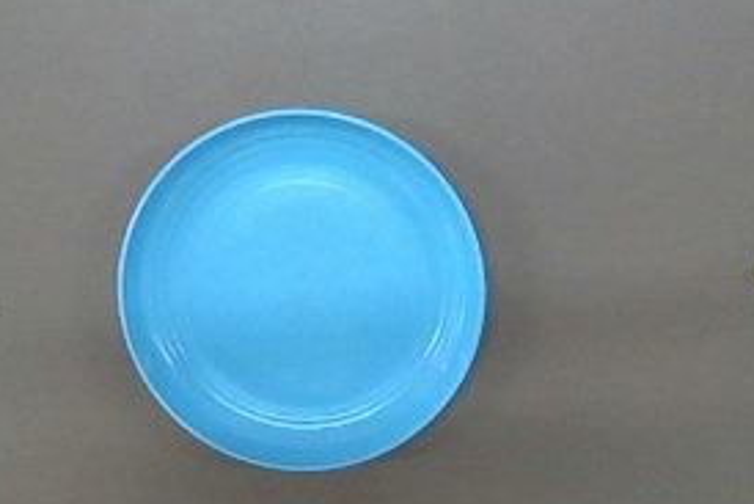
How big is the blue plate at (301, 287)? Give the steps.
Physical size ~ 19.8 cm
Edge pixels: (116, 290), (485, 290)
Apparent size = 485 - 116 = 369 px
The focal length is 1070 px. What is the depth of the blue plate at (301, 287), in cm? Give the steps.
Distance from the camera = focal length * physical size / apparent size = 1070 * 19.8 / 369 = 57.4 cm
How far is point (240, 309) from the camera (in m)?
0.594
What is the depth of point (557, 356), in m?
0.596
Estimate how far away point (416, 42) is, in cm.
57.8
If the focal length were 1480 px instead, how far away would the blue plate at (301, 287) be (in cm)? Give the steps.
Distance from the camera = focal length * physical size / apparent size = 1480 * 19.8 / 369 = 79.4 cm
